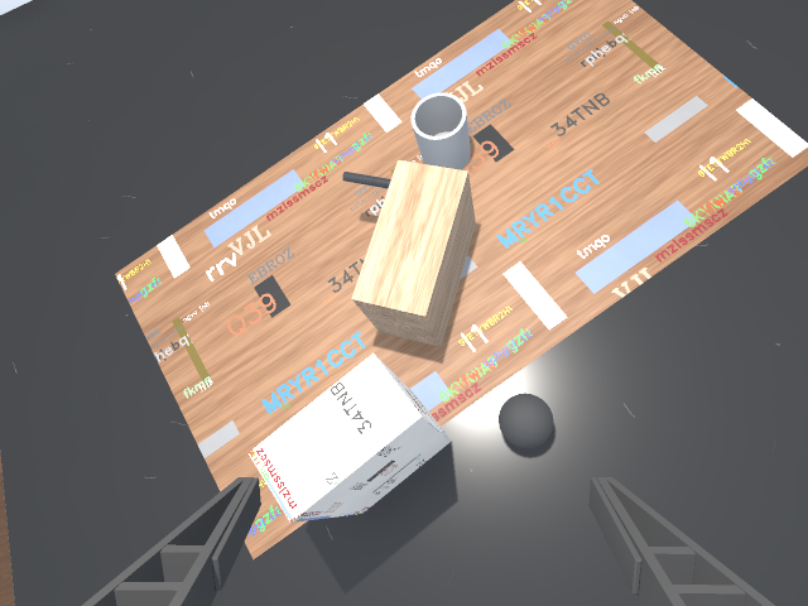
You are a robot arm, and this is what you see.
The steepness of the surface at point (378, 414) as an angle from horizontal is 0°.
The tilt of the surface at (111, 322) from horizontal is 0°.
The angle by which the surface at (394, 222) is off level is 0°.
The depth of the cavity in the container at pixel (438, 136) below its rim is 50 mm.
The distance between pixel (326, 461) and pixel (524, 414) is 160 mm.
